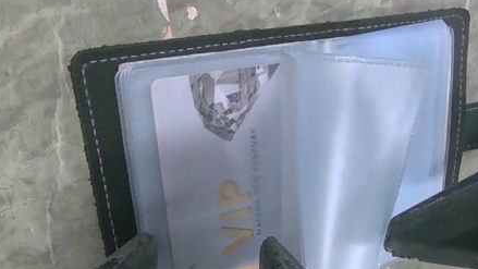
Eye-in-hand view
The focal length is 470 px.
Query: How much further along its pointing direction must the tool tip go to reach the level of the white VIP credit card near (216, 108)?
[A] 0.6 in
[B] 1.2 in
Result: [B]
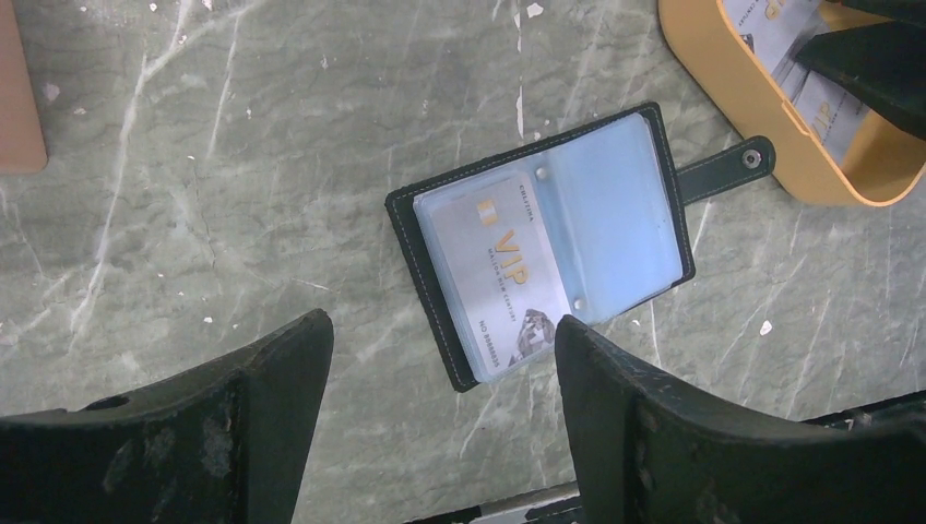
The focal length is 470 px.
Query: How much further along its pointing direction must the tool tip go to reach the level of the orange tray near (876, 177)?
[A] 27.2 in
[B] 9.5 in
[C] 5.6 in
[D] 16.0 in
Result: [C]
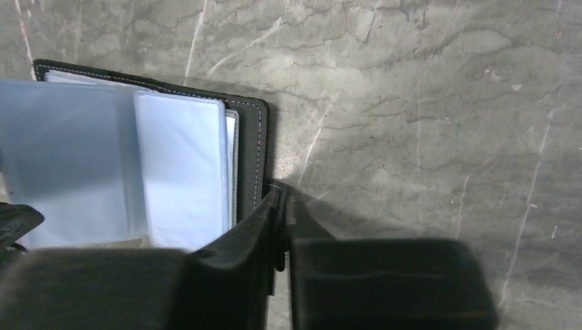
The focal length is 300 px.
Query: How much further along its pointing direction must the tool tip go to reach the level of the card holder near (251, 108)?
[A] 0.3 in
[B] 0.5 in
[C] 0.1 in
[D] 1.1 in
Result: [D]
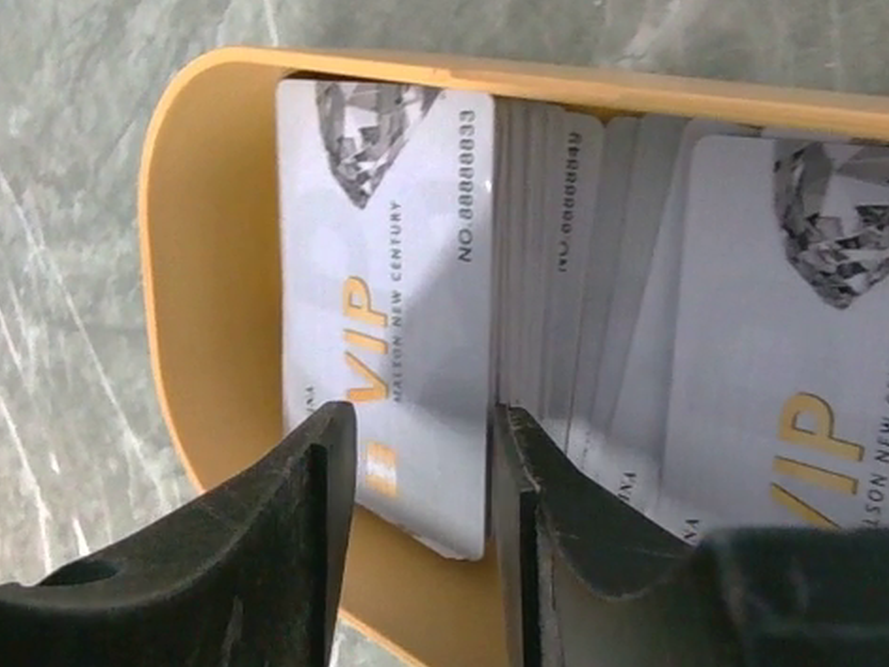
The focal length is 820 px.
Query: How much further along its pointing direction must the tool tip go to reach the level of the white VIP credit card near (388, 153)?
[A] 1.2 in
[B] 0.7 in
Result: [A]
